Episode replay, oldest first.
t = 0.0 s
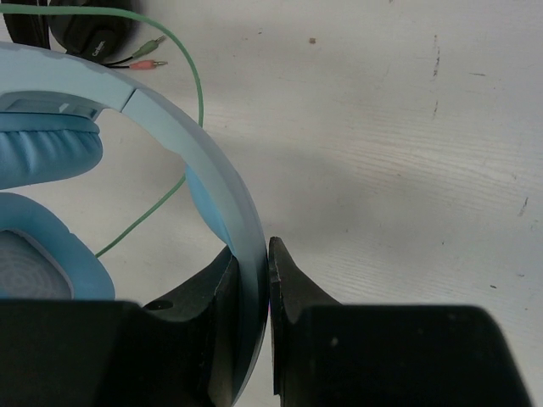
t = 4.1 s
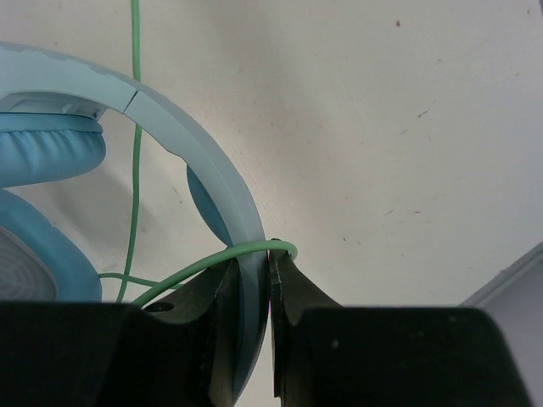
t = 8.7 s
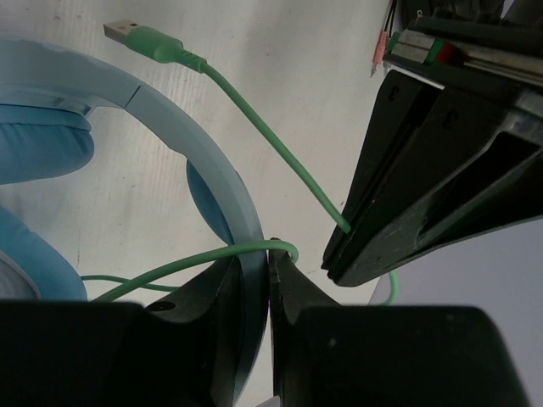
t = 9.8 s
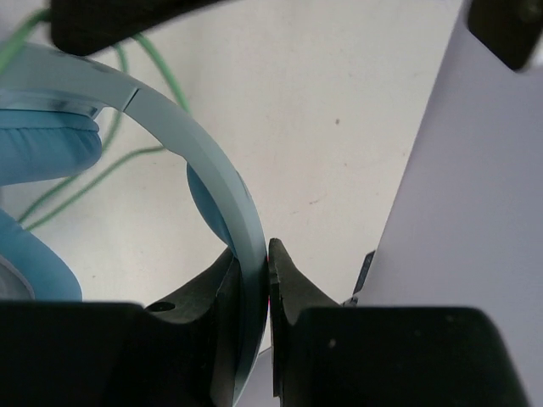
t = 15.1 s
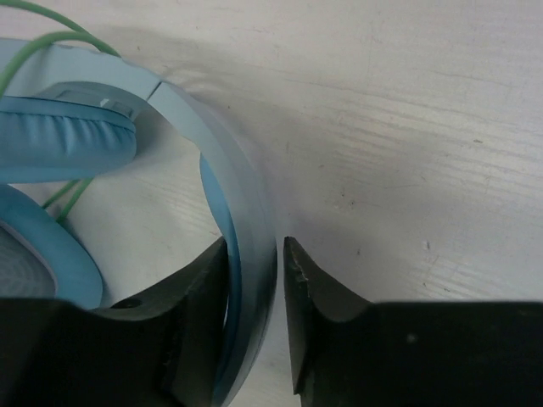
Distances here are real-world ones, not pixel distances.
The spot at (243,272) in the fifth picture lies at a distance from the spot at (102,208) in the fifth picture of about 13.4 cm.
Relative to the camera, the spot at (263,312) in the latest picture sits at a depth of 13.2 cm.
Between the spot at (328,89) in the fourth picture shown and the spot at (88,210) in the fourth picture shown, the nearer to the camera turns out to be the spot at (88,210) in the fourth picture shown.
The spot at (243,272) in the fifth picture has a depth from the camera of 12.4 cm.
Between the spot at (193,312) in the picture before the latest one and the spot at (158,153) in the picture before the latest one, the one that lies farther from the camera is the spot at (158,153) in the picture before the latest one.
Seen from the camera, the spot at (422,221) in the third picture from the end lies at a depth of 11.7 cm.
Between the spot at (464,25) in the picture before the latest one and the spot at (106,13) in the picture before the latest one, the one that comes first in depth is the spot at (106,13) in the picture before the latest one.
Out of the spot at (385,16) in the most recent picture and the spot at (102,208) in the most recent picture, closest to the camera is the spot at (385,16) in the most recent picture.
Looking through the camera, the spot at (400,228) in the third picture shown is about 11.6 cm away.
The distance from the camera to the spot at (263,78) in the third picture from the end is 30.1 cm.
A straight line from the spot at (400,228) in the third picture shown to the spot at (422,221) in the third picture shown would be 0.8 cm long.
